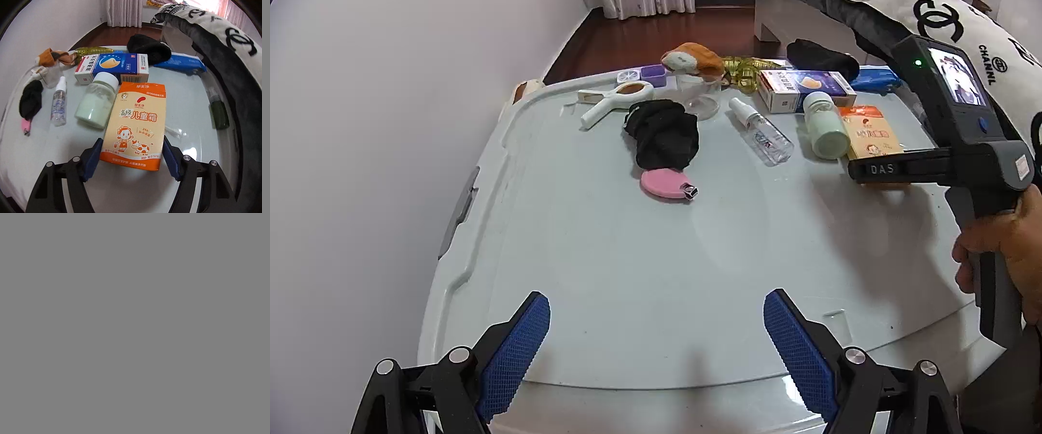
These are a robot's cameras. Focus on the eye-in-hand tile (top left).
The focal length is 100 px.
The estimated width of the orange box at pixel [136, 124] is 6 centimeters.
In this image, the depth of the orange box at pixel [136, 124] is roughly 11 centimeters.
